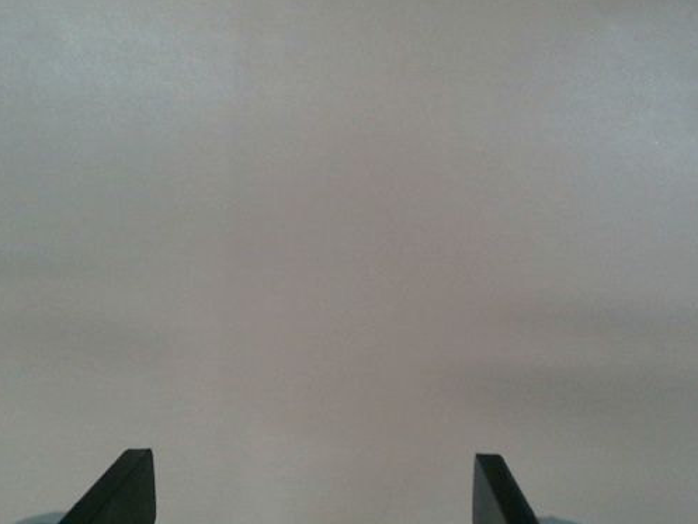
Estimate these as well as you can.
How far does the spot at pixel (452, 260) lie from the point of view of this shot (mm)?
564 millimeters

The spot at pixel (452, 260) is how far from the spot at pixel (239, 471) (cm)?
34 centimeters

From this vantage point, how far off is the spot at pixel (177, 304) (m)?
0.58 meters

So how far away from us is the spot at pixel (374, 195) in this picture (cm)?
56 centimeters

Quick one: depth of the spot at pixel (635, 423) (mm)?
587 millimeters

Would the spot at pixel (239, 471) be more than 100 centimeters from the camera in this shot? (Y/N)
N

